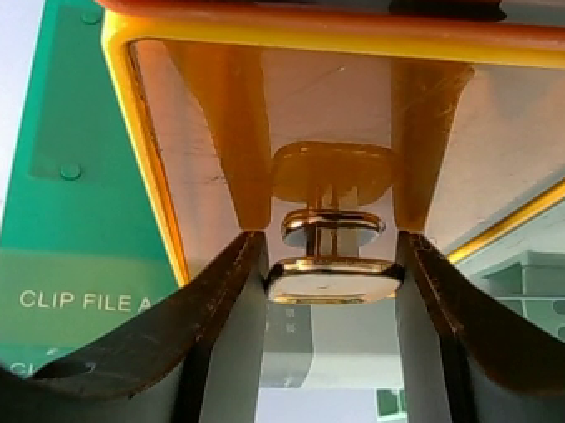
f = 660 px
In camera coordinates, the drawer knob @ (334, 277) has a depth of 5.3 inches.
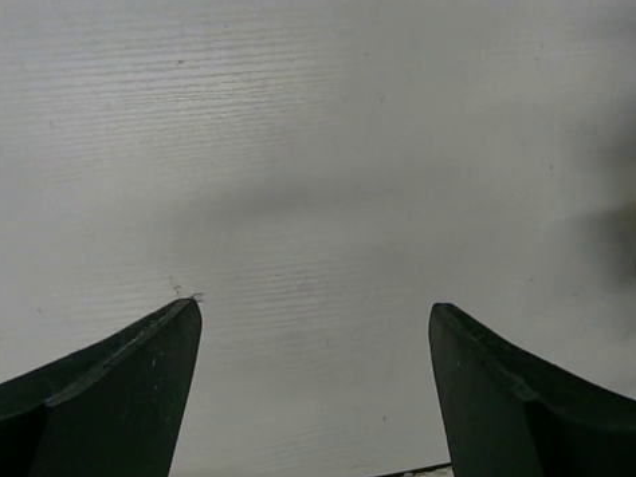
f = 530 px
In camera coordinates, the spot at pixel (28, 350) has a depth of 11.5 inches.
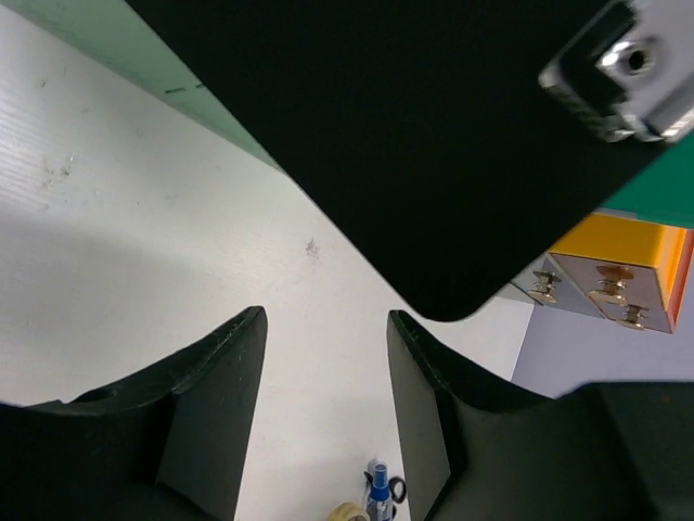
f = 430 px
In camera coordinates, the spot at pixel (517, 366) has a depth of 34.8 inches.
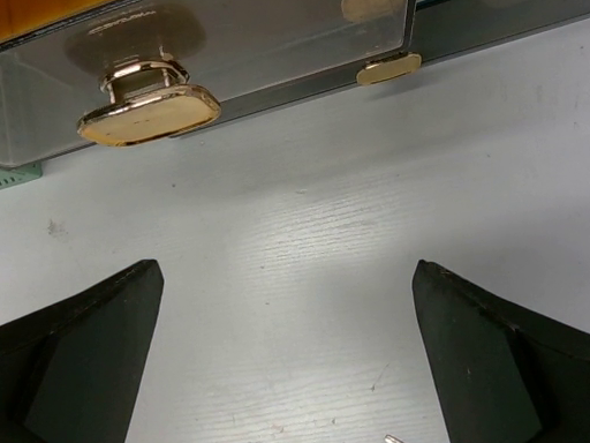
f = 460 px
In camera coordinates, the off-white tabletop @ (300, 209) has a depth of 12.7 inches.
